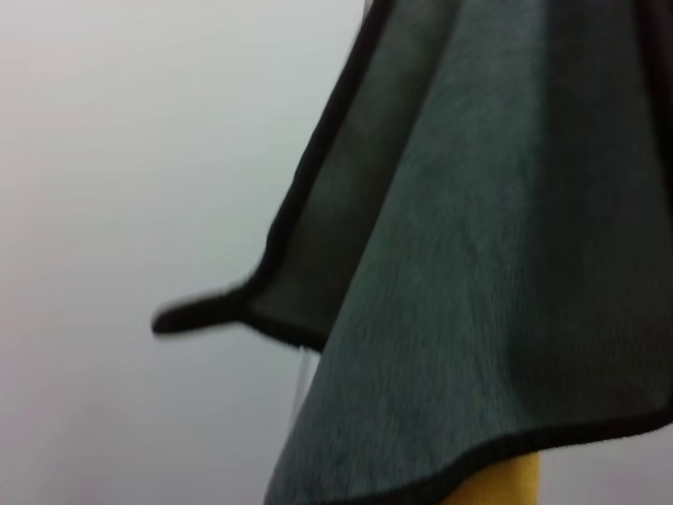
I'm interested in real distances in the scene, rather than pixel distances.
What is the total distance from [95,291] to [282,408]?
208 millimetres

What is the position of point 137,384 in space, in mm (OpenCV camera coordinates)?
(-144, 97, 481)

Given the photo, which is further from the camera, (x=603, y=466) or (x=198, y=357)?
(x=603, y=466)

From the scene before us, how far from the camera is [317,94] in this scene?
1.718 ft

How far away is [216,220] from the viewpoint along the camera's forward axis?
0.491m

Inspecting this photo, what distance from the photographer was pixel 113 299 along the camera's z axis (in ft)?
1.489

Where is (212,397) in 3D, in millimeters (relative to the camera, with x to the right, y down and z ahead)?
(-95, 116, 526)

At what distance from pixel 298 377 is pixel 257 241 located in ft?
0.463

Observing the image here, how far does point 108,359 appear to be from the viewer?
46.2 cm

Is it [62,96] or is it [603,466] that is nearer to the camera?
[62,96]

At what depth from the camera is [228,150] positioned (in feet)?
1.598

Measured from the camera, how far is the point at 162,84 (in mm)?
444

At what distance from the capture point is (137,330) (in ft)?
1.546

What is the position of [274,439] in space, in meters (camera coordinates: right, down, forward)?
(-0.049, 0.164, 0.573)

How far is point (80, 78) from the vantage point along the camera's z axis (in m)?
0.411

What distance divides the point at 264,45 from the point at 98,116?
0.452 feet

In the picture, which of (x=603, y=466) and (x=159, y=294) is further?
(x=603, y=466)

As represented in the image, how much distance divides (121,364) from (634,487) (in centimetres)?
59.5

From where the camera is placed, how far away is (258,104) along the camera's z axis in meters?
0.494

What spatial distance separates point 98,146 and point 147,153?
0.034 m

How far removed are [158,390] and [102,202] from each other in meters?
0.153
